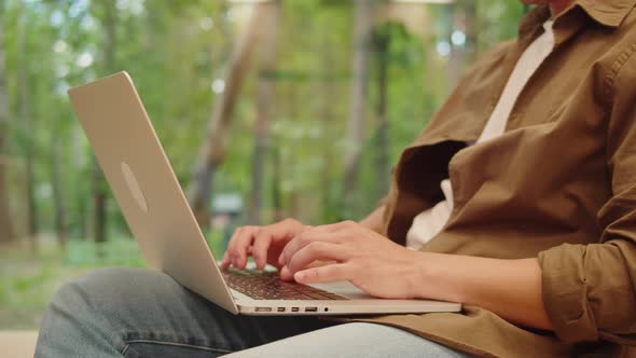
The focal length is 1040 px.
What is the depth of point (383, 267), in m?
0.916
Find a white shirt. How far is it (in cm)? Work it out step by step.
Pixel: (491, 131)
Opposite edges: (413, 247), (551, 21)
Size in pixels = sqrt((551 - 413)^2 + (247 - 21)^2) = 265 px
Real size ≈ 30.0 cm
Distance from the camera = focal length * real size / size in pixels = 1040 * 30.0 / 265 = 117.7 cm
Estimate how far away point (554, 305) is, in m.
0.895
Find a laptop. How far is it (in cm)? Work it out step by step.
Pixel: (179, 224)
Opposite edges: (69, 95), (460, 308)
Size in pixels = sqrt((460 - 69)^2 + (308 - 95)^2) = 445 px
Real size ≈ 40.2 cm
Distance from the camera = focal length * real size / size in pixels = 1040 * 40.2 / 445 = 94.0 cm
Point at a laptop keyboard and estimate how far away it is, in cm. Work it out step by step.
Pixel: (273, 287)
Opposite edges: (223, 276), (346, 299)
Size in pixels = sqrt((346 - 223)^2 + (299 - 276)^2) = 125 px
Real size ≈ 11.9 cm
Distance from the camera = focal length * real size / size in pixels = 1040 * 11.9 / 125 = 99.0 cm
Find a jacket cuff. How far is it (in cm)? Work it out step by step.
Pixel: (567, 293)
Opposite edges: (557, 246), (577, 341)
Size in pixels = sqrt((577 - 557)^2 + (341 - 246)^2) = 97 px
Real size ≈ 8.3 cm
Distance from the camera = focal length * real size / size in pixels = 1040 * 8.3 / 97 = 89.0 cm
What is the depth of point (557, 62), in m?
1.071
